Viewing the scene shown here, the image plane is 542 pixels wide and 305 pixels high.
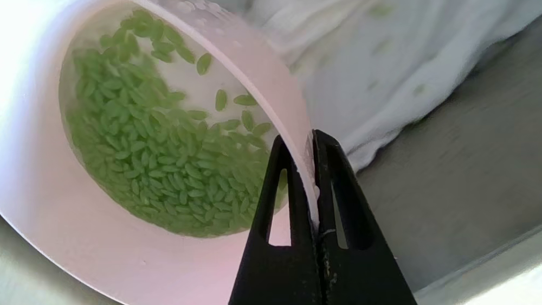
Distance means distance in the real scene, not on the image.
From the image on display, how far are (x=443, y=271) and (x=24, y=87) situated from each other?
0.249m

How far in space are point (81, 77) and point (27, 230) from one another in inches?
2.93

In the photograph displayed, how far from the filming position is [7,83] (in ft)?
0.470

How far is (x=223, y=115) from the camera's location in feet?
0.511

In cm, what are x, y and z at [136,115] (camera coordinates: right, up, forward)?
(-6.1, 1.7, 16.0)

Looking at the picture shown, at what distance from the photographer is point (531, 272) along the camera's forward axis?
17.5 centimetres

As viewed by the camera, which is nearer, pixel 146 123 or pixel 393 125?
pixel 146 123

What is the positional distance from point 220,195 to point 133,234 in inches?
2.16

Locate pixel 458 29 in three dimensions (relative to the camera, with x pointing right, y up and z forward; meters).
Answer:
(0.159, 0.104, 0.293)

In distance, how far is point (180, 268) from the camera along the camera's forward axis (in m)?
0.178

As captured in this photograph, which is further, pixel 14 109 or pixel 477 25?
pixel 477 25

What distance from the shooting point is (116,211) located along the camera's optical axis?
18.3 centimetres

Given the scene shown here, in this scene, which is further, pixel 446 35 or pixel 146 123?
pixel 446 35

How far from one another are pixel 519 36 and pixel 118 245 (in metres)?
0.344

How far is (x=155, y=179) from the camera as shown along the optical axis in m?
0.171

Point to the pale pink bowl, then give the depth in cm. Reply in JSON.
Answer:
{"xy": [32, 187], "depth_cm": 16.1}

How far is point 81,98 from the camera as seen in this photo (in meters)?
0.161

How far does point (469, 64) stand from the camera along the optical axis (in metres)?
0.306
